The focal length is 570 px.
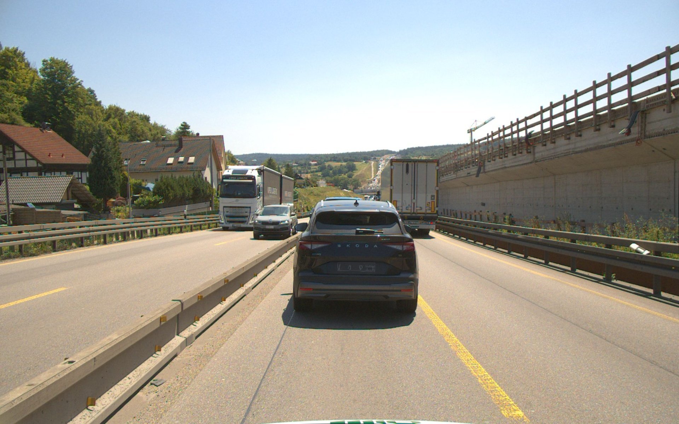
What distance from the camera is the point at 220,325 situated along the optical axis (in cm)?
741

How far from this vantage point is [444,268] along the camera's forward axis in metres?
14.5

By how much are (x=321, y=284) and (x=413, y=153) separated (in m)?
23.3

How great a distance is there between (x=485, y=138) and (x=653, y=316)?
2888 centimetres

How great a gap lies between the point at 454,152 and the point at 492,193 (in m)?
8.07

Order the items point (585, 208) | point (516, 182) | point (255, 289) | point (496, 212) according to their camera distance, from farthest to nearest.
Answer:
point (496, 212) > point (516, 182) > point (585, 208) > point (255, 289)

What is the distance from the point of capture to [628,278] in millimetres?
13350

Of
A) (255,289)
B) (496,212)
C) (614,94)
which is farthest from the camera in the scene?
(496,212)

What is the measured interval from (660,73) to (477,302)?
1075 centimetres

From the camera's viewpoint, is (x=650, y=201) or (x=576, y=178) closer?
(x=650, y=201)

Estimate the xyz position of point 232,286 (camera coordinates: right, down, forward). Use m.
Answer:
(-1.79, 1.17, 9.03)

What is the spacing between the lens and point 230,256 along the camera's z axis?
57.9 feet

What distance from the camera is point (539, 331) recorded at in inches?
283

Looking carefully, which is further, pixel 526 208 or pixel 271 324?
pixel 526 208

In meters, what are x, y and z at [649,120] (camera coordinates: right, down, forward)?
(9.01, -2.49, 16.89)

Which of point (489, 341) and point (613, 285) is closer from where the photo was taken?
point (489, 341)

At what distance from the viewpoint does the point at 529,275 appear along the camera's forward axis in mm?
13205

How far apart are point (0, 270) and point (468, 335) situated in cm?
1180

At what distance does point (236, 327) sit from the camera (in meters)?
7.33

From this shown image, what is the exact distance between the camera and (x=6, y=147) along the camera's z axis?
57.7 m

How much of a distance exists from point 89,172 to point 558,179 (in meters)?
56.3

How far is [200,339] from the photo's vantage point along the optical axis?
6.69 metres

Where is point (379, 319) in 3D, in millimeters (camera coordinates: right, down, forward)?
(470, 1443, 7791)
